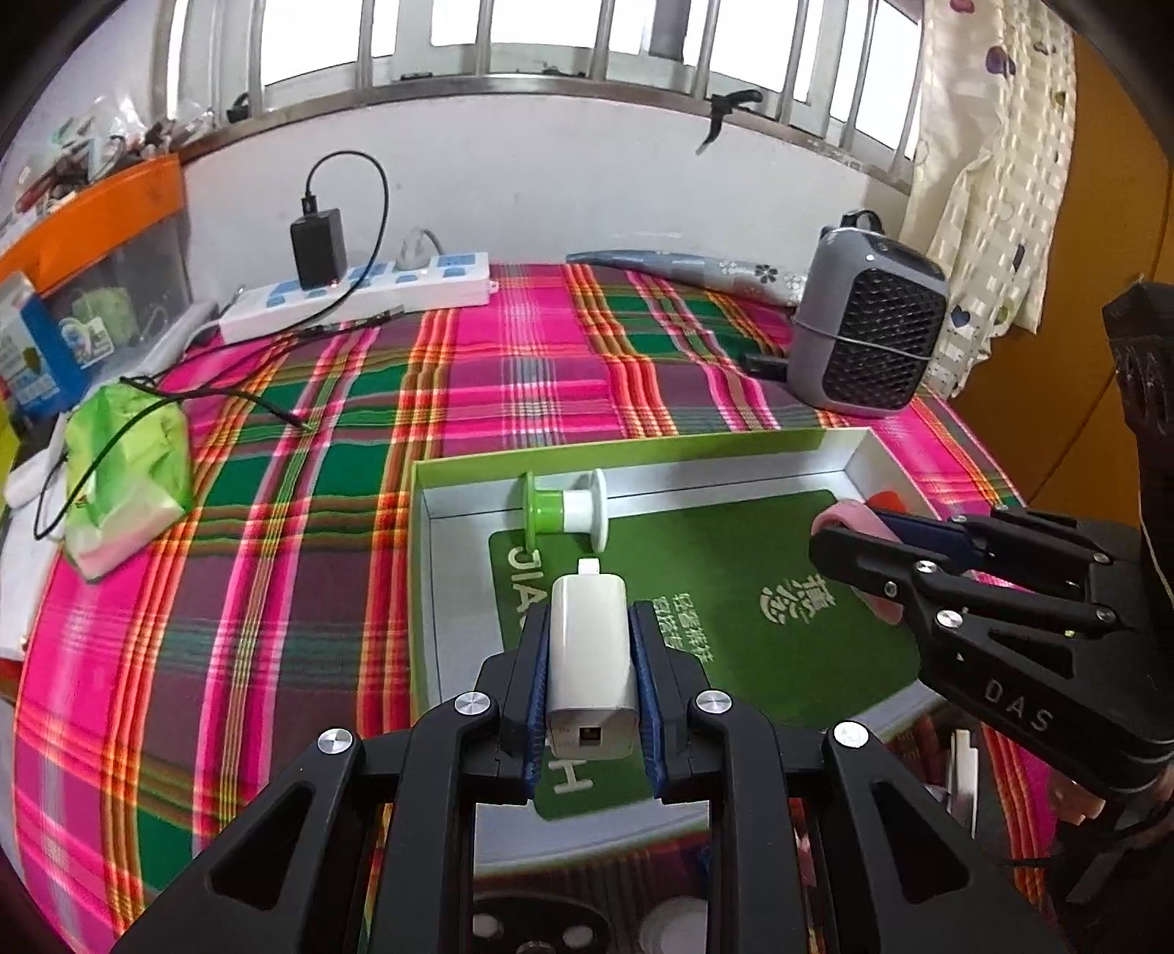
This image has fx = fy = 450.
Query: Jaw opening for the white charger block @ (x=593, y=713)? I need it in mm.
Result: Maybe 19mm.
Query: What's the depth of the white charger block @ (x=593, y=713) in this frame? I need it in mm.
Result: Estimated at 90mm.
Query: In this picture, how far from the camera is the power strip @ (x=450, y=279)? I need it in mm.
Result: The power strip @ (x=450, y=279) sits about 321mm away.
